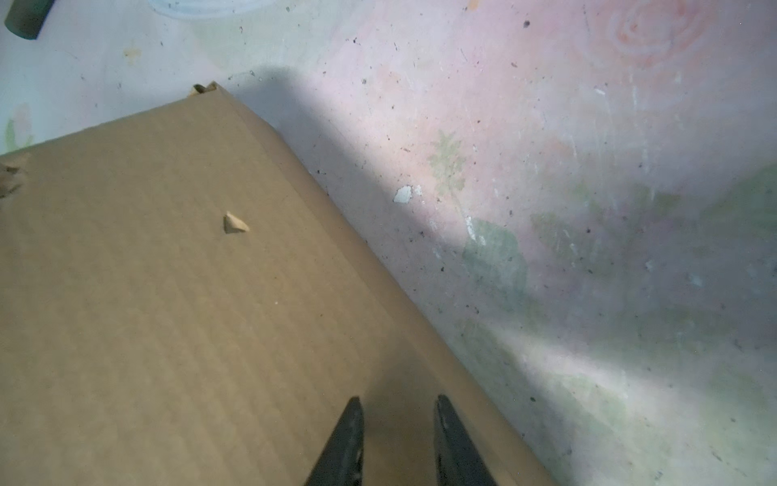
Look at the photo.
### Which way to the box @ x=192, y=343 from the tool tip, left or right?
left

